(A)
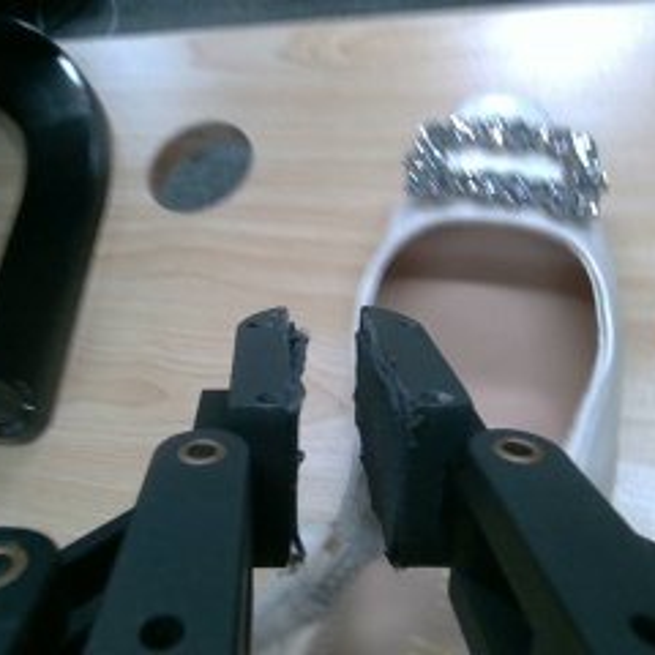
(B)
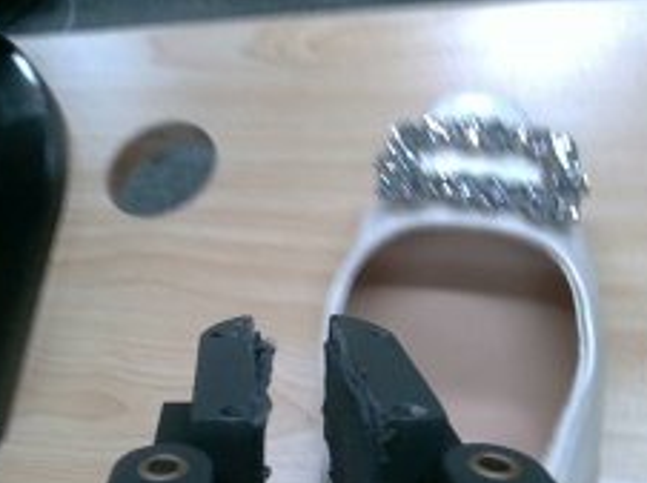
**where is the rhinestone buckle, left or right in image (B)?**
right

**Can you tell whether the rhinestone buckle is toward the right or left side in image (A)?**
right

